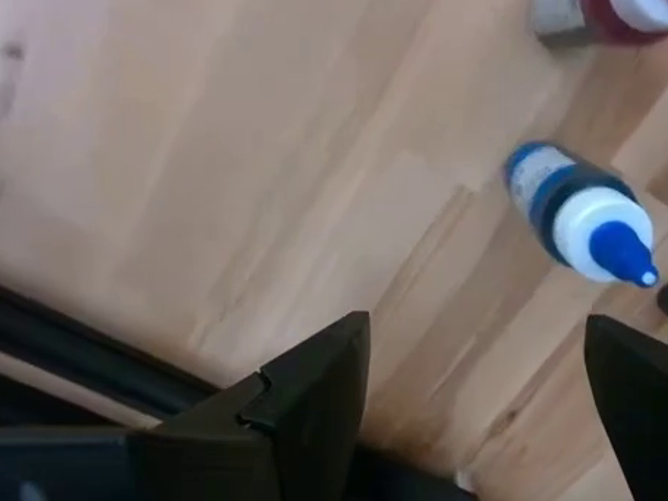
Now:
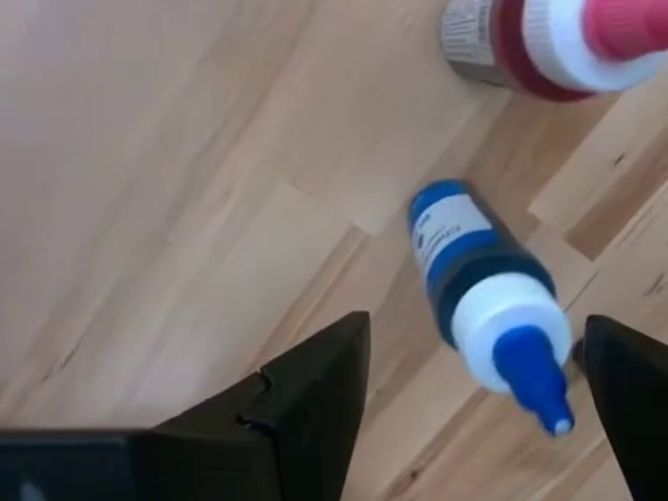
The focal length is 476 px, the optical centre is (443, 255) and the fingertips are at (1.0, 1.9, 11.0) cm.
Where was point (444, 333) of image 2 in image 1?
[552, 252]
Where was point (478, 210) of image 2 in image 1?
[566, 156]
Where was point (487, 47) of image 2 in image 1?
[576, 6]
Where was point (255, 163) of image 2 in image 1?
[381, 135]
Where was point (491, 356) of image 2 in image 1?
[588, 247]
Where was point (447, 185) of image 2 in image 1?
[538, 143]
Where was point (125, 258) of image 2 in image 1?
[282, 217]
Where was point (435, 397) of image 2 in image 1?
[533, 338]
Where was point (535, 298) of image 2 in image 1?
[620, 201]
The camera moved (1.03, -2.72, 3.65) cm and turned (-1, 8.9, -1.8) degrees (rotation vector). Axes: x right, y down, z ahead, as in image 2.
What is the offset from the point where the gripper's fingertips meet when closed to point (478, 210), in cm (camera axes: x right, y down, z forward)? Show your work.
In image 1: (566, 156)
Lens distortion: small
Corrected for the turn = (566, 156) rotated by (1, -8.9, 1.8) degrees = (493, 153)
Shift in y = 153 − 210 = -57 px
Pixels from centre = 153 − 255 = -102 px
Depth = (focal length × move down − pixels from centre × move ahead) ÷ shift = (476 × (-2.72) − (-102) × 3.65) ÷ (-57) = (-1294.72 − (-372.3)) ÷ (-57) = -922.42 ÷ (-57) = 16.2 cm
Right of the camera = (x − centre x) × depth ÷ focal length = (478 − 443) × 16.2 ÷ 476 = 1.2 cm
Down from the camera = (y − centre y) × depth ÷ focal length = (210 − 255) × 16.2 ÷ 476 = -1.5 cm
Offset = (right, down, depth) − fingertips = (1.2, -1.5, 16.2) − (1.0, 1.9, 11.0) = (0.2, -3.4, 5.2) cm
Between the fingers? no
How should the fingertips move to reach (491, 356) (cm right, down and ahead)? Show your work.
In image 1: (588, 247)
Lens distortion: small
Corrected for the turn = (588, 247) rotated by (1, -8.9, 1.8) degrees = (511, 242)
Shift in y = 242 − 356 = -114 px
Pixels from centre = 242 − 255 = -13 px
Depth = (focal length × move down − pixels from centre × move ahead) ÷ shift = (476 × (-2.72) − (-13) × 3.65) ÷ (-114) = (-1294.72 − (-47.45)) ÷ (-114) = -1247.27 ÷ (-114) = 10.9 cm
Right of the camera = (x − centre x) × depth ÷ focal length = (491 − 443) × 10.9 ÷ 476 = 1.1 cm
Down from the camera = (y − centre y) × depth ÷ focal length = (356 − 255) × 10.9 ÷ 476 = 2.3 cm
Offset = (right, down, depth) − fingertips = (1.1, 2.3, 10.9) − (1.0, 1.9, 11.0) = (0.1, 0.4, -0.1) cm
Between the fingers? yes
